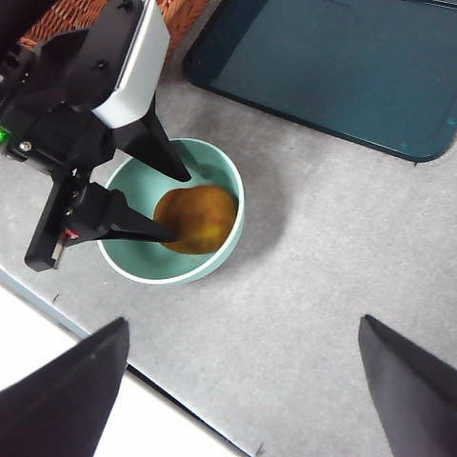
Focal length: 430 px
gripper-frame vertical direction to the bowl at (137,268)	Down.
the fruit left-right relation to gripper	Left.
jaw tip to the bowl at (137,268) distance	21.7 cm.
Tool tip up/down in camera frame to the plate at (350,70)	Up.
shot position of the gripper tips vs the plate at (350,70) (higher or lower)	Lower.
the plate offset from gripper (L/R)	9.6 cm right.
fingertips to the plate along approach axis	30.8 cm.
